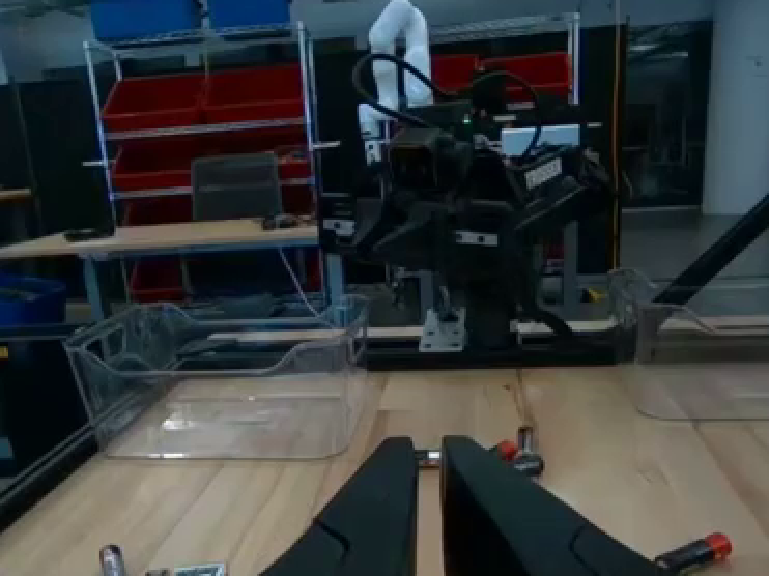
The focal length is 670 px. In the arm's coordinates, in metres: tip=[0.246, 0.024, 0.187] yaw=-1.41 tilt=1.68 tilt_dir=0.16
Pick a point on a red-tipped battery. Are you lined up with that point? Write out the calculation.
Red-tipped battery: at (709, 550)
Going straight down, the gripper lands: below the picture
Offset right in the picture ≈ 0.180 m
Offset up in the picture ≈ 0.245 m
Picture right, in the arm's axes = (cos(yaw), sin(yaw)) = (cos(-1.41), sin(-1.41)) = (0.160, -0.987)
Picture up, in the arm's axes = (-sin(yaw), cos(yaw)) = (0.987, 0.160)
Move = offset right × picture right + offset up × picture up = 0.180 × (0.160, -0.987) + 0.245 × (0.987, 0.160) = (0.271, -0.138) m
New position = tip + move = (0.246, 0.024) + (0.271, -0.138) = (0.517, -0.114) m
Length of the move = √(0.271² + (-0.138)²) = 0.304 m
Lined up (within 0.02 m)? 0.304 ≥ 0.02, so no
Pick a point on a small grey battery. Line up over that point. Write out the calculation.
Small grey battery: at (110, 554)
Going straight down, the gripper lands: below the picture
Offset right in the picture ≈ -0.181 m
Offset up in the picture ≈ 0.277 m
Picture right, in the arm's axes = (cos(yaw), sin(yaw)) = (cos(-1.41), sin(-1.41)) = (0.160, -0.987)
Picture up, in the arm's axes = (-sin(yaw), cos(yaw)) = (0.987, 0.160)
Move = offset right × picture right + offset up × picture up = -0.181 × (0.160, -0.987) + 0.277 × (0.987, 0.160) = (0.244, 0.223) m
New position = tip + move = (0.246, 0.024) + (0.244, 0.223) = (0.490, 0.247) m
Length of the move = √(0.244² + 0.223²) = 0.331 m
Already lined up (within 0.02 m)? 0.331 ≥ 0.02, so no
